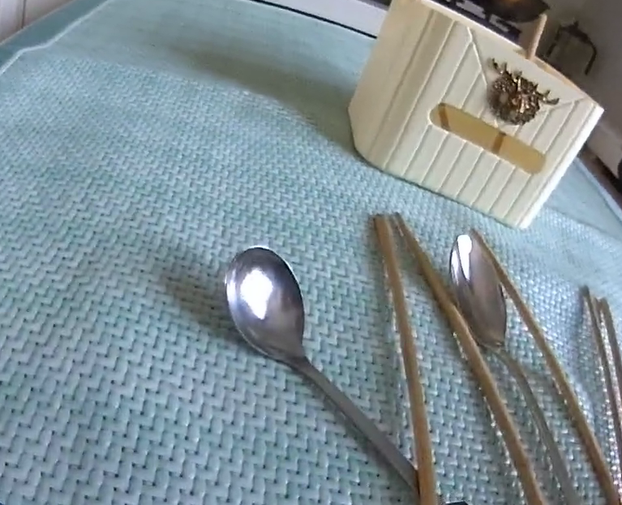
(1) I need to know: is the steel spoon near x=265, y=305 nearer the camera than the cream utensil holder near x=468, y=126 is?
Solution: yep
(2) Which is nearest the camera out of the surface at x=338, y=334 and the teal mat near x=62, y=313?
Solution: the teal mat near x=62, y=313
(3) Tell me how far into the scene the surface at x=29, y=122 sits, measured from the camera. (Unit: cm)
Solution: 26.6 centimeters
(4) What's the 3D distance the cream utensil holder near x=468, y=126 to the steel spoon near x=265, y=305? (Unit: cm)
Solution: 22.1 centimeters
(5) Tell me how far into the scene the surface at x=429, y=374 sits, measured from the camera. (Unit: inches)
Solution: 8.4 inches
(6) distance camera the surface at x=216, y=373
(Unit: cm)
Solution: 17.3 centimeters
